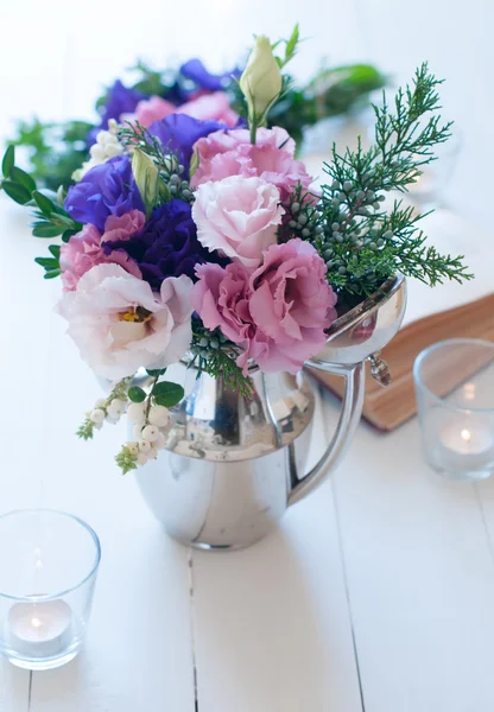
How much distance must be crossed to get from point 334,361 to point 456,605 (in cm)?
27

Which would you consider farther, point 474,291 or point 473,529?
point 474,291

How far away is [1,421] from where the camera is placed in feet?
2.94

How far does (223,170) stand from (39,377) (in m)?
0.42

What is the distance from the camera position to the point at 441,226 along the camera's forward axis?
3.39ft

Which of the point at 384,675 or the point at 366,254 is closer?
the point at 366,254

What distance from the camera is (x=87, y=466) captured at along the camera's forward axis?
858 millimetres

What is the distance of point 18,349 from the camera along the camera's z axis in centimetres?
98

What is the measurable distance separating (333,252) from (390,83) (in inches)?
33.4

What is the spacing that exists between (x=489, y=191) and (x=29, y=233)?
63 cm

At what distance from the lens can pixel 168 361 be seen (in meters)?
0.58

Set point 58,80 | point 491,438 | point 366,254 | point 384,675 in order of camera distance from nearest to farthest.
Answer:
point 366,254
point 384,675
point 491,438
point 58,80

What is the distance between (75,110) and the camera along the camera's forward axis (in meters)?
1.34

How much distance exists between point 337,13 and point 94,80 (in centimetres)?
54

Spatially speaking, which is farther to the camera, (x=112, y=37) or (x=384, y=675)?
(x=112, y=37)

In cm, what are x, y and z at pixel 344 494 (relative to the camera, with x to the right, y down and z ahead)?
(9, 13, 85)

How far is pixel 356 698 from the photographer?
686 millimetres

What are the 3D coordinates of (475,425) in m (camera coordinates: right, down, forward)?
(0.22, 0.07, 0.84)

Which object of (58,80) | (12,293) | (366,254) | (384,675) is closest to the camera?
(366,254)

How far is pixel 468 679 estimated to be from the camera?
703mm

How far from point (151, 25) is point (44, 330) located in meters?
0.82

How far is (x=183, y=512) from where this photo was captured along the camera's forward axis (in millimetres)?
748

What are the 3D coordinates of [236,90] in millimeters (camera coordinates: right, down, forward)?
(-13, -342, 1152)
